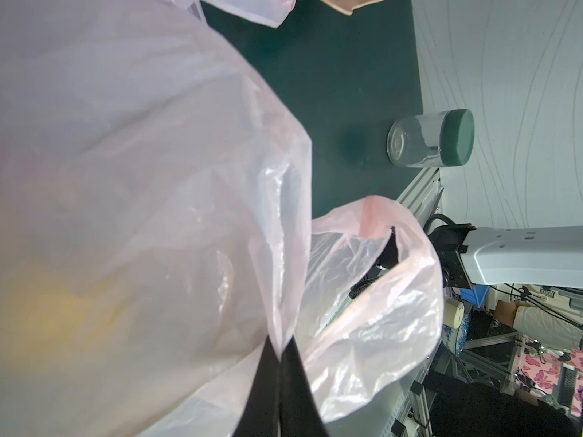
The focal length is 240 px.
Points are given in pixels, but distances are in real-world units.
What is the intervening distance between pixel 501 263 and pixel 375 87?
29.8 cm

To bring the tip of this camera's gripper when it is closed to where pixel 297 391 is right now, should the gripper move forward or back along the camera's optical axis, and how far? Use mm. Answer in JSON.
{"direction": "back", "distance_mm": 24}

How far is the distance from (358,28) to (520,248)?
1.146 ft

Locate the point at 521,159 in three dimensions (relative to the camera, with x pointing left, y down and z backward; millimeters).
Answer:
(-462, -111, -516)

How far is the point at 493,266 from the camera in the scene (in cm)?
33.6

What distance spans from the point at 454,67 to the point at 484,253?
0.367m

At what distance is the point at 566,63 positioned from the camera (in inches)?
16.13

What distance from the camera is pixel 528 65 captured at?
17.18 inches

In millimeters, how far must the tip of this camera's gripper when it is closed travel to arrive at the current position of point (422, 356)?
95

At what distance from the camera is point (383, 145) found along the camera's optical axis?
448 millimetres

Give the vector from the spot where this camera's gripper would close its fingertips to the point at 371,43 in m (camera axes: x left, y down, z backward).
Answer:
(-0.131, -0.306, -0.291)

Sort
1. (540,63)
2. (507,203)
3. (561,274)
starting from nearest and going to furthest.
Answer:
(561,274)
(540,63)
(507,203)

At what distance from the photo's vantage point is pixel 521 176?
0.531 metres

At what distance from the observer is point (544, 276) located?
1.005 feet

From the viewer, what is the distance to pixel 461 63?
48.8cm

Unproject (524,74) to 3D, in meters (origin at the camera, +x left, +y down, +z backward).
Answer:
(-0.406, -0.236, -0.445)

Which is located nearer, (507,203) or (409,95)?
(409,95)

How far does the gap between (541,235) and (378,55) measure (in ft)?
1.072

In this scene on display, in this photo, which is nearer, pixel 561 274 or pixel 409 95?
pixel 561 274

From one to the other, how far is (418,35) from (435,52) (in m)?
0.048

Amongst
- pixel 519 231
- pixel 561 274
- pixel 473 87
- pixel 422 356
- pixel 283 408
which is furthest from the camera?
pixel 473 87

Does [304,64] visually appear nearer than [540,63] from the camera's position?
Yes

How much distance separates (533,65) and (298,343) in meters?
0.579

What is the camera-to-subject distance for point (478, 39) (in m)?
0.453

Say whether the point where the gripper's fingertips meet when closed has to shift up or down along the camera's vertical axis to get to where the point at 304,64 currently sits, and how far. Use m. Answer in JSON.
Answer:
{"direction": "up", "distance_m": 0.226}

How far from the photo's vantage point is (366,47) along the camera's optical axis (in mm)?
377

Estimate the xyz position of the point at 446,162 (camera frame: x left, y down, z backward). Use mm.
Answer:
(-240, -83, -395)
